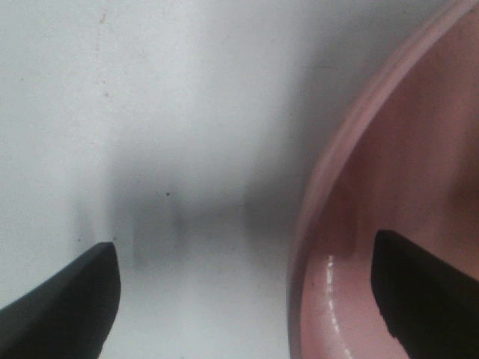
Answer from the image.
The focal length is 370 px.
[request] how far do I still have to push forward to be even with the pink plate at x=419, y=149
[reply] Approximately 0.8 centimeters
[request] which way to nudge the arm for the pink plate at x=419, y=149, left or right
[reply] Right
